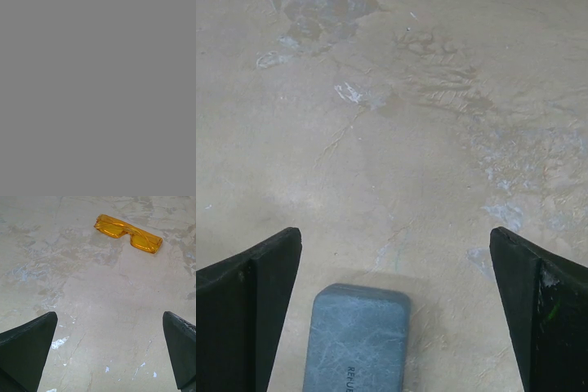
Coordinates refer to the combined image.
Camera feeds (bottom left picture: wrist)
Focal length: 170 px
TCP approach distance the sunglasses @ column 127, row 233 (centimetres):
25.6
lateral correction for the sunglasses @ column 127, row 233:
right
